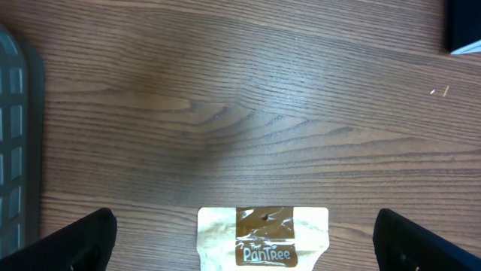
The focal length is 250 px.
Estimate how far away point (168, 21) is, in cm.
24.7
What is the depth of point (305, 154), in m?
0.28
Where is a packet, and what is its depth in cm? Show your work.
Position in the image: (252, 238)
Edges: (197, 239), (328, 239)
Apparent size = 328 - 197 = 131 px
Actual size ≈ 15.8 cm
Depth = focal length × actual size / apparent size = 250 × 15.8 / 131 = 30.2 cm
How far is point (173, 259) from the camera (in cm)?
29.3
